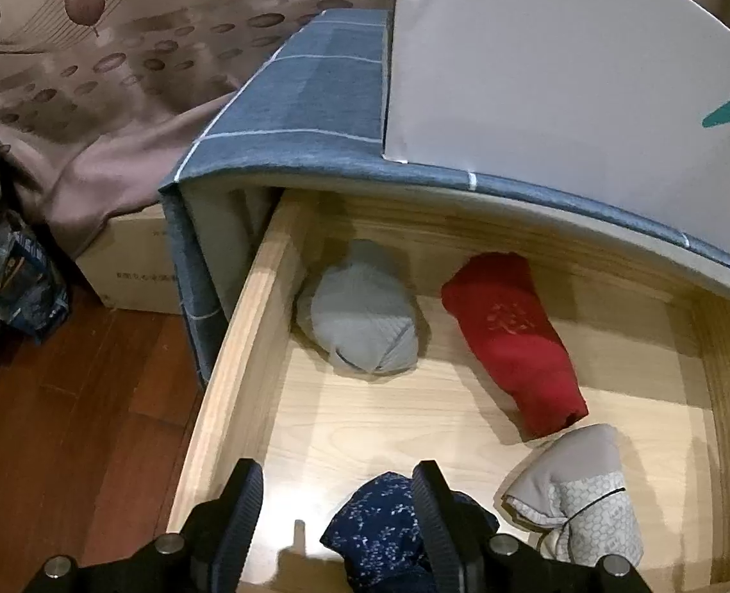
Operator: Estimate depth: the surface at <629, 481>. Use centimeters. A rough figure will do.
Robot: around 21cm
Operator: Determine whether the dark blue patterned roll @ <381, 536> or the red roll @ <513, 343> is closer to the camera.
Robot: the dark blue patterned roll
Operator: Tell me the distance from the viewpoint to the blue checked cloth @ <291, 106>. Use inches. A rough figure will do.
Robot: around 7in
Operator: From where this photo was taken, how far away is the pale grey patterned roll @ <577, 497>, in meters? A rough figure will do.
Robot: around 0.17m
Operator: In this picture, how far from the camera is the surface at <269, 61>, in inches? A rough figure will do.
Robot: around 9in
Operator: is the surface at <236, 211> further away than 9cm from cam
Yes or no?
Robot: yes
